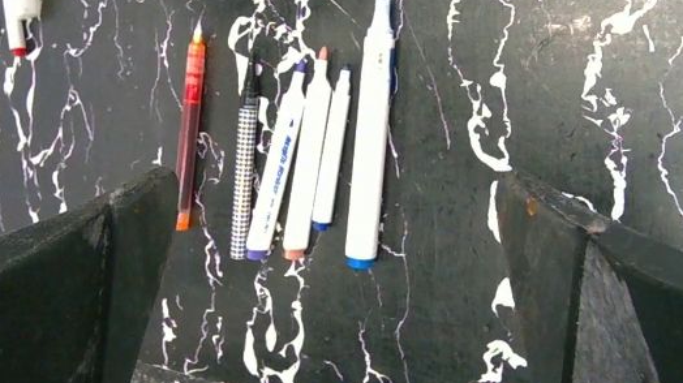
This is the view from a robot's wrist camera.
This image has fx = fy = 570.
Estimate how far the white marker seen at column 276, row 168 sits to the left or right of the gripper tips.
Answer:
Roughly 3.7 cm to the left.
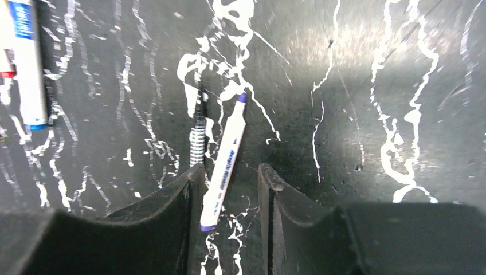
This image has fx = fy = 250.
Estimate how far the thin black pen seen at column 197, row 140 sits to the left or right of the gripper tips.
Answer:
Roughly 2.5 cm to the left.
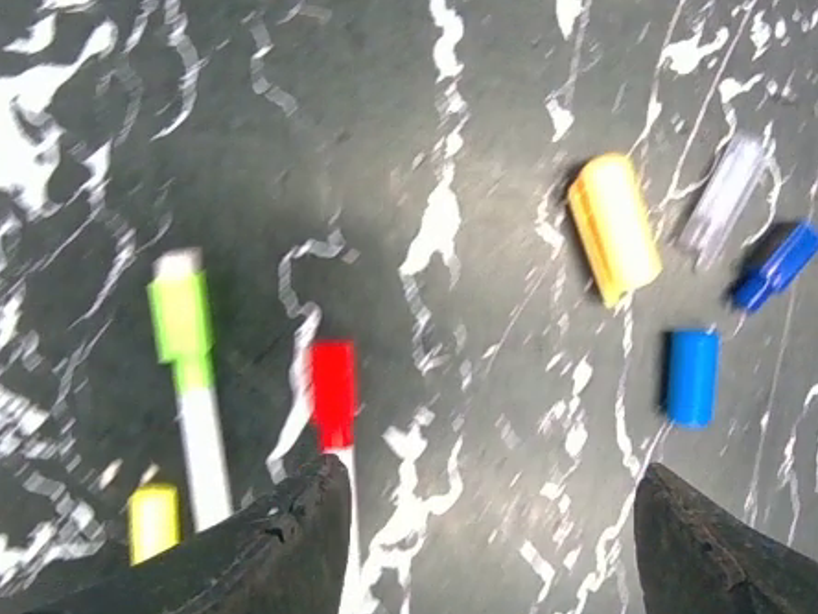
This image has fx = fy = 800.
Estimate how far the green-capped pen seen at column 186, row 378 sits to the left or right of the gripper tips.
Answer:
Roughly 9.2 cm to the left.
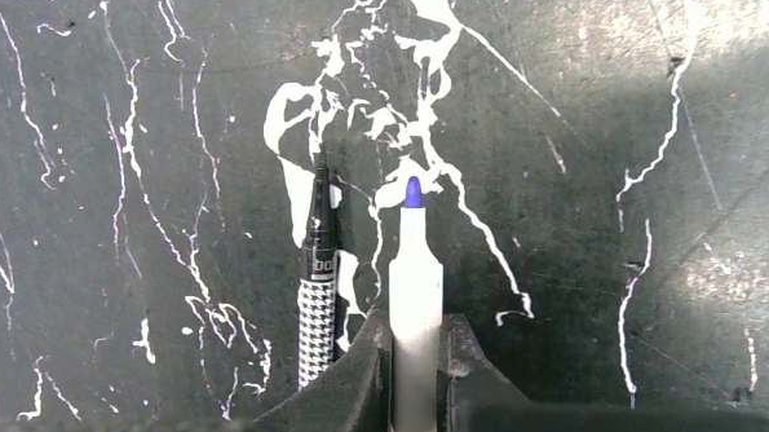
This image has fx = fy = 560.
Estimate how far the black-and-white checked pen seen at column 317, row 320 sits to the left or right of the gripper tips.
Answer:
Roughly 3.0 cm to the left.
